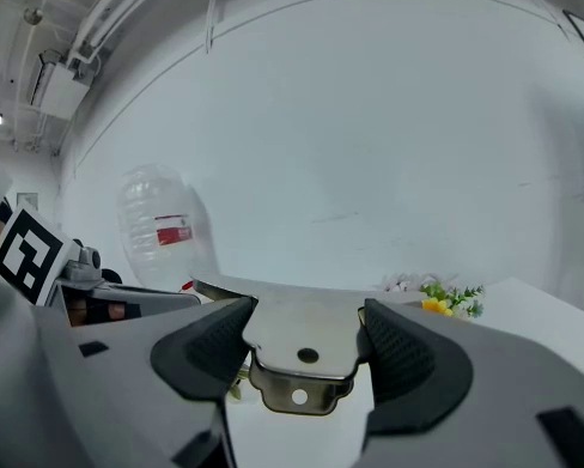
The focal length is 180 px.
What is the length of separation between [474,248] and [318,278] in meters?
0.554

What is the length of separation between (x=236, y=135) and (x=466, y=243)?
3.111 ft

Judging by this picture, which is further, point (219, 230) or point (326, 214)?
point (219, 230)

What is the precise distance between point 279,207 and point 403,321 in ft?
1.968

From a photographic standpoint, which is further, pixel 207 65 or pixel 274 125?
pixel 207 65

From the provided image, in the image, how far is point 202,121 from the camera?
71.6 centimetres

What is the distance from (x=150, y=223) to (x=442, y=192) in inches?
39.27

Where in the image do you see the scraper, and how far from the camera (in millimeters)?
(306, 327), 87 millimeters

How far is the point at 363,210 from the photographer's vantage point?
551 mm

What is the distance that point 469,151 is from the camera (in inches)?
16.00

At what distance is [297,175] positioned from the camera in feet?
1.993

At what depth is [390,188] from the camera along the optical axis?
51.5 centimetres

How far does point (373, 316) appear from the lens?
0.081 metres

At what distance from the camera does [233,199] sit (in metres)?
0.698

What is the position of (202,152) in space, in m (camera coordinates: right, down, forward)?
(-0.409, -0.356, 0.728)

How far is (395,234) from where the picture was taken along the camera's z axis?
527 mm

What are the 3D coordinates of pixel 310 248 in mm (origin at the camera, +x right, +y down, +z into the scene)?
(63, 50, 622)

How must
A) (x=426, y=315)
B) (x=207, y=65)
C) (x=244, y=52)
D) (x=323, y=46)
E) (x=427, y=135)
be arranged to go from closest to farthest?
(x=426, y=315), (x=427, y=135), (x=323, y=46), (x=244, y=52), (x=207, y=65)
